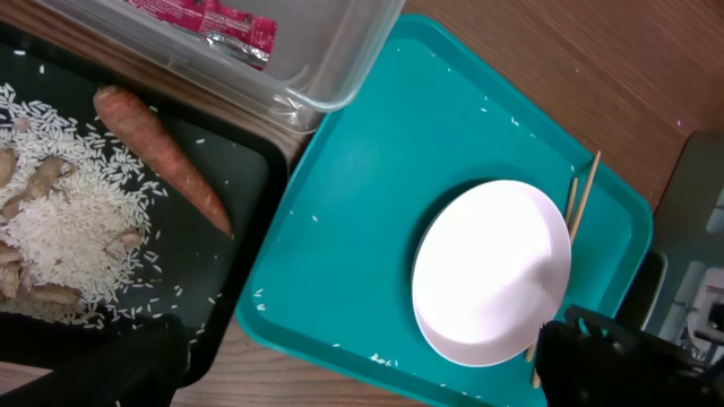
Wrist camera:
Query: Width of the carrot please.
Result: 2.3 centimetres
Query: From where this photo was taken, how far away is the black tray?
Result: 28.0 centimetres
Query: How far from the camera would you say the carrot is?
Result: 23.3 centimetres
